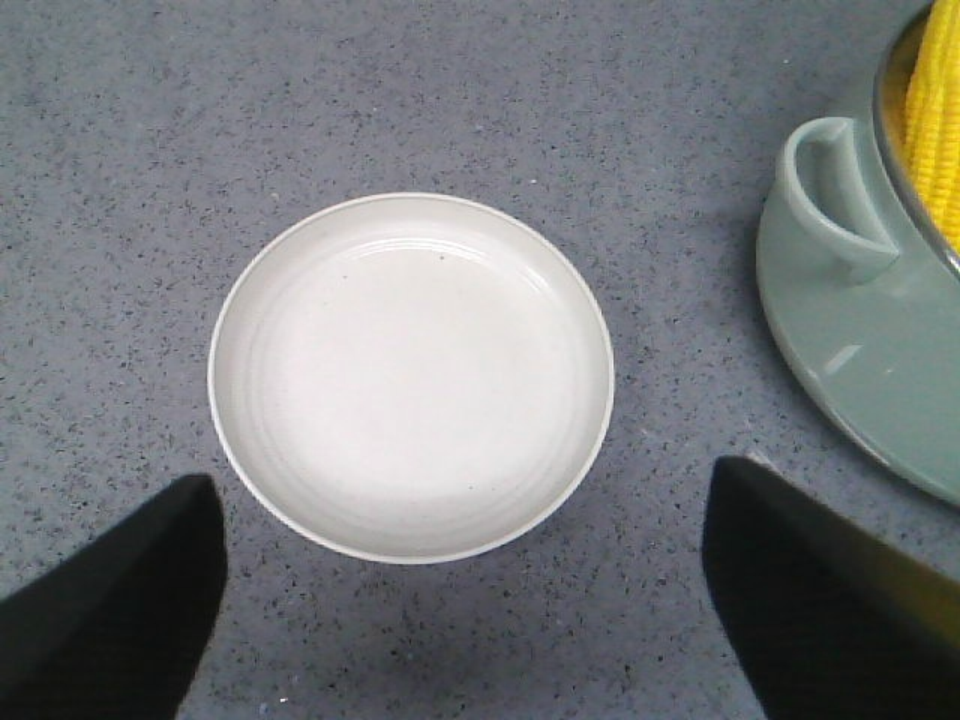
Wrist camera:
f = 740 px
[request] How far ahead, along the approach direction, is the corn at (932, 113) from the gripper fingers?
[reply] The corn at (932, 113): 8.8 inches.
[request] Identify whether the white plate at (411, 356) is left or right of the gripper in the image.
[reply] Hmm, left.
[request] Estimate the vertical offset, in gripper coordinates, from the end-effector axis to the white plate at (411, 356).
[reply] The gripper should go 3.2 inches down.
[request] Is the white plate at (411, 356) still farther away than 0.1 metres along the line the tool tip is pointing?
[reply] yes
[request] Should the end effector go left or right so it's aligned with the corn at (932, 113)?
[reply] Right, as far as I can tell.
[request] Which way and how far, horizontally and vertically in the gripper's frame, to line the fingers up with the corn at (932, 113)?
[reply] The gripper should go 7.9 inches right and 1.6 inches up.
